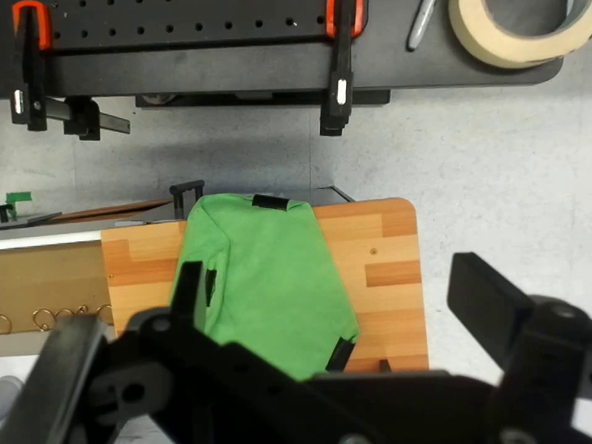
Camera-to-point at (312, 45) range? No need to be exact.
About 15 inches
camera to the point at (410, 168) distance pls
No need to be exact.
About 44 inches
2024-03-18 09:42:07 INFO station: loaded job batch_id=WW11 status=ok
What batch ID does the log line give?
WW11
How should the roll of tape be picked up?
Grip the ring by its rim
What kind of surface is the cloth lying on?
A wooden board or tabletop
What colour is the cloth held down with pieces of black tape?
Green
